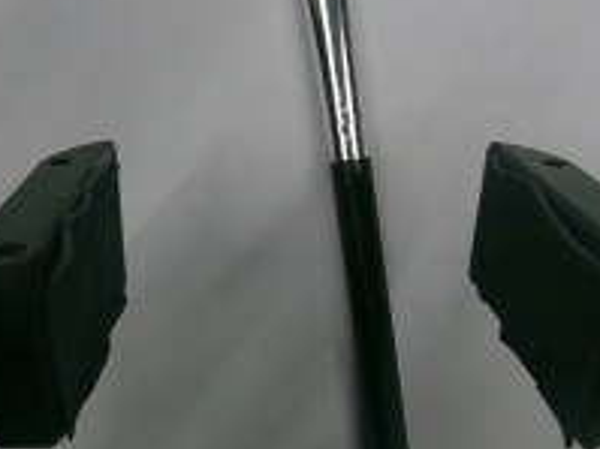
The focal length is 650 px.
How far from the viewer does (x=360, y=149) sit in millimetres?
122

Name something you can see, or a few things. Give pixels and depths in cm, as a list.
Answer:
- thin black makeup brush (354,203): 12.1 cm

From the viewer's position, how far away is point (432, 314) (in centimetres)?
12.6

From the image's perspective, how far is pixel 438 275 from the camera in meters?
0.126

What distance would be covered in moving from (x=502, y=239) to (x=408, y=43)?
0.141 feet

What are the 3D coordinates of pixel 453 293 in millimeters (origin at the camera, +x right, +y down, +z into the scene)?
(29, 13, 126)

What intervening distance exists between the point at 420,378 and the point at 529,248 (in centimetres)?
4.4

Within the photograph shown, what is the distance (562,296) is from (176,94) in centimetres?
7.2

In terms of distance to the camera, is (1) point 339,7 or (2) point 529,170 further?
(1) point 339,7

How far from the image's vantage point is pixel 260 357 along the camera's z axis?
12.4 centimetres

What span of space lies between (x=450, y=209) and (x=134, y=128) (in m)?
0.061

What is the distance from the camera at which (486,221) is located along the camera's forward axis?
0.103 meters

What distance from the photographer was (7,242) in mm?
73

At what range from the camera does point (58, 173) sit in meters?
0.091

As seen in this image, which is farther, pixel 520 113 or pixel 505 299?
pixel 520 113

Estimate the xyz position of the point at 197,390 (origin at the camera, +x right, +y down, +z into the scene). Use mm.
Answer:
(-20, 31, 123)

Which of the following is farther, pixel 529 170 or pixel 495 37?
pixel 495 37

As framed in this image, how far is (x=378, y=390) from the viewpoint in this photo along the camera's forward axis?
12.5 cm
